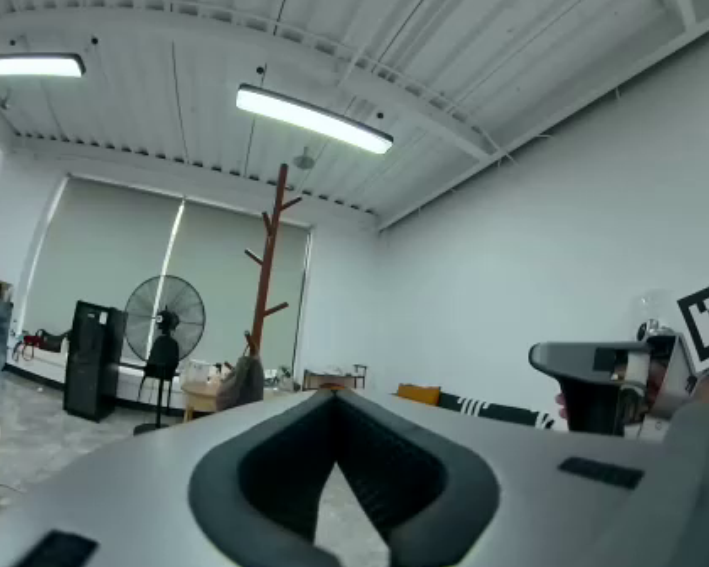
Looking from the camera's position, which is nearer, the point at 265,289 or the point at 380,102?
the point at 265,289

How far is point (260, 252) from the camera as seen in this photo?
3.157 metres

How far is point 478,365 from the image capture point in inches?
81.23

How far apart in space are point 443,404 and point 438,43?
2.848 meters

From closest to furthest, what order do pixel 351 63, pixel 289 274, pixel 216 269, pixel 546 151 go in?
1. pixel 351 63
2. pixel 546 151
3. pixel 216 269
4. pixel 289 274

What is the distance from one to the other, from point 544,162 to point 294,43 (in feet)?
6.924

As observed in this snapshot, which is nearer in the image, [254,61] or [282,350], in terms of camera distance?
[254,61]

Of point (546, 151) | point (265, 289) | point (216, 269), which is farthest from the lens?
point (216, 269)

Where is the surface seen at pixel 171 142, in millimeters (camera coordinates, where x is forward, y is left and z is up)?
(2173, 2018, 1565)

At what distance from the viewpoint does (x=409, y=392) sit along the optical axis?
2.491 m

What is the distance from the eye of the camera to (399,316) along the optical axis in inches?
124.44

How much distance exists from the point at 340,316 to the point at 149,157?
3.215 meters

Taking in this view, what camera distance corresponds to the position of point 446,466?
0.072 meters

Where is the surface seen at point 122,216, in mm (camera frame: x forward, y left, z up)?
(2351, 2847, 799)

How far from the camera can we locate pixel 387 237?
3.730m

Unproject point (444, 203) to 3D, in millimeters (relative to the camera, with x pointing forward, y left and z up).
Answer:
(2773, -1044, 908)

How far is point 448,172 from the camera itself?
8.082ft

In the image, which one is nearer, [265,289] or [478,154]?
[265,289]

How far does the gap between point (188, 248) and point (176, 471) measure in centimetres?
334.4

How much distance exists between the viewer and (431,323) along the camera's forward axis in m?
2.665

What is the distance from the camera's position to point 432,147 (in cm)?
224.7

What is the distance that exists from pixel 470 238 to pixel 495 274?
0.482 m

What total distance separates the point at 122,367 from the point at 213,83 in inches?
117.70
